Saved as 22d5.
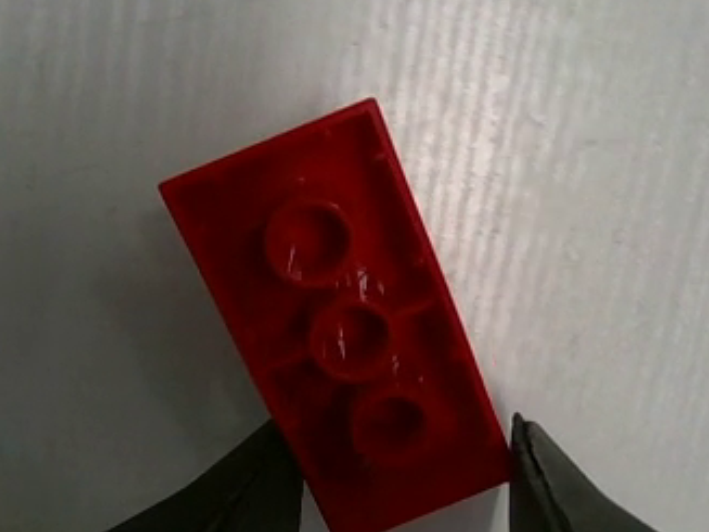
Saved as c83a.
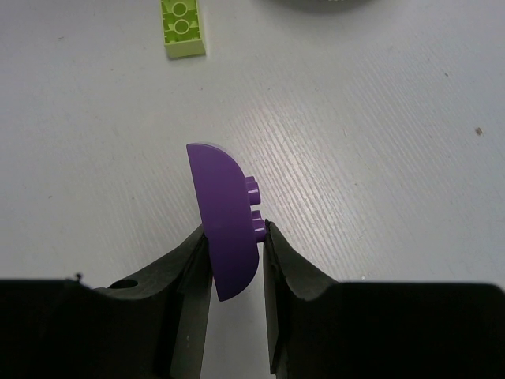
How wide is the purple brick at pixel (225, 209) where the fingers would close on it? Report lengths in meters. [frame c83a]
Around 0.02m, I'd say.

